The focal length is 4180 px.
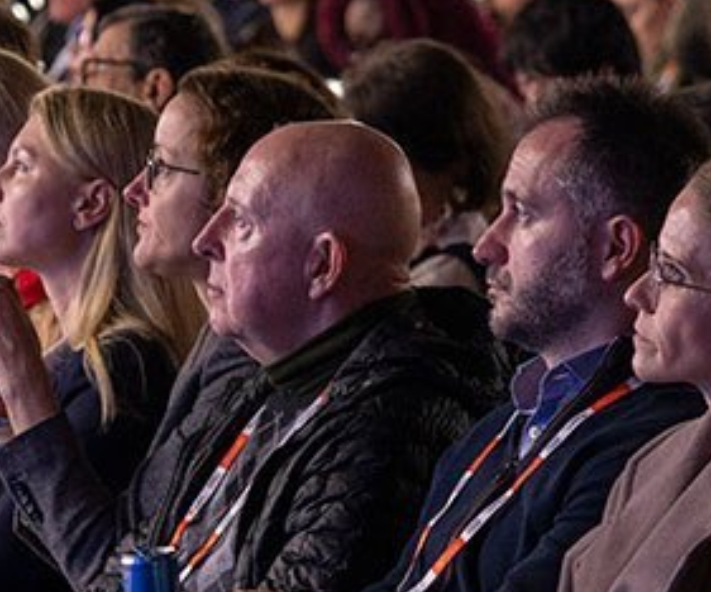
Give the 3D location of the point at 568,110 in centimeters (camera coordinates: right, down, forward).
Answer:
(25, -22, 487)

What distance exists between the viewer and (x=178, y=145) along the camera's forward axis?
5.35 metres

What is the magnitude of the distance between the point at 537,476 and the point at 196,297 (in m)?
1.11

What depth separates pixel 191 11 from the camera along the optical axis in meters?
8.02

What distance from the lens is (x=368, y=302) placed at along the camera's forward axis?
16.3 feet

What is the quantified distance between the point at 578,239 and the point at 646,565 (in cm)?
65

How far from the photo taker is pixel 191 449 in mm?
5168

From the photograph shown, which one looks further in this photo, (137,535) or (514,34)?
(514,34)

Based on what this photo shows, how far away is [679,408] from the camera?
15.3ft

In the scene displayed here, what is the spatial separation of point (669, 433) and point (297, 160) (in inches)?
28.3

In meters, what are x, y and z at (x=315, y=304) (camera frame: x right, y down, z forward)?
(-0.05, 0.01, 4.95)

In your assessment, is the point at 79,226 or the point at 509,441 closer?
the point at 509,441

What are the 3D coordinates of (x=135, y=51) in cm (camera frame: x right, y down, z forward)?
(-40, -45, 769)

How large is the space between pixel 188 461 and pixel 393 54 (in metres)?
1.55

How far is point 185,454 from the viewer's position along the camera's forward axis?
517cm

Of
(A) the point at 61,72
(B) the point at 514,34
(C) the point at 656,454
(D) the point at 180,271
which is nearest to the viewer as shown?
(C) the point at 656,454

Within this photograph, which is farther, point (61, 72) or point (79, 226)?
point (61, 72)

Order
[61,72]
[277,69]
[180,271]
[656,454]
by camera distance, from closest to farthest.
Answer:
[656,454], [180,271], [277,69], [61,72]

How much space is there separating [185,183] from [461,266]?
0.89m

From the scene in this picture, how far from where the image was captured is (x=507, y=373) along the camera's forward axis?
514cm

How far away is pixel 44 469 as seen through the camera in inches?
203

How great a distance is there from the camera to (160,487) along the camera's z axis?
5.20 m

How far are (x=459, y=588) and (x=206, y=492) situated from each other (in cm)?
51
